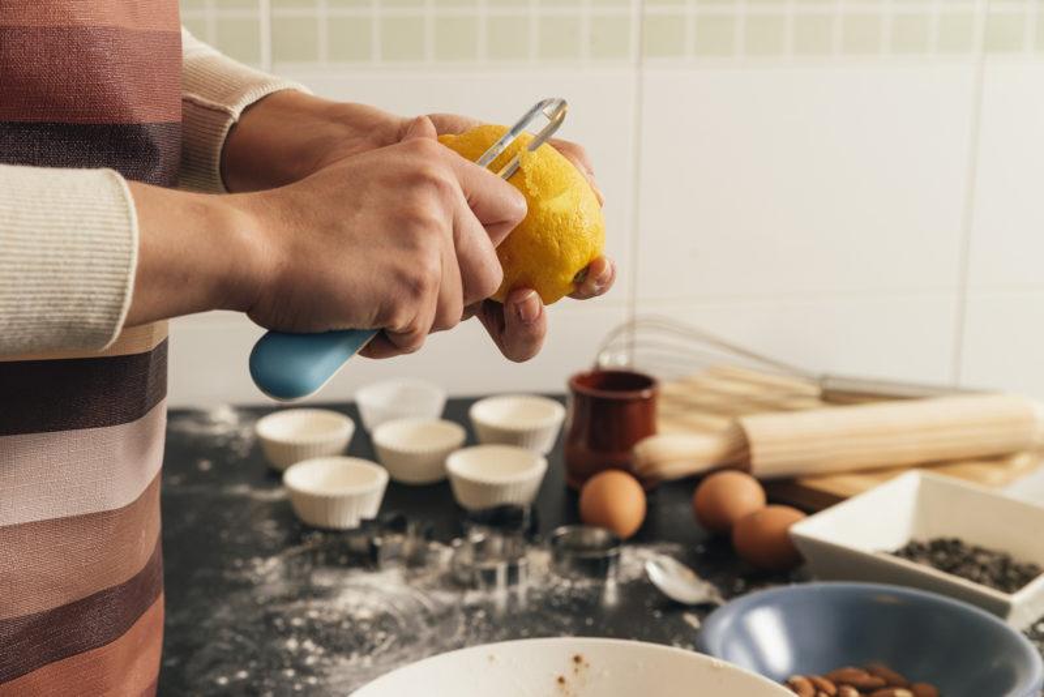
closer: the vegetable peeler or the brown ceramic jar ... The vegetable peeler.
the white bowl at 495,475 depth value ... 4 ft.
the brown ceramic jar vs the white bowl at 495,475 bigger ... The brown ceramic jar.
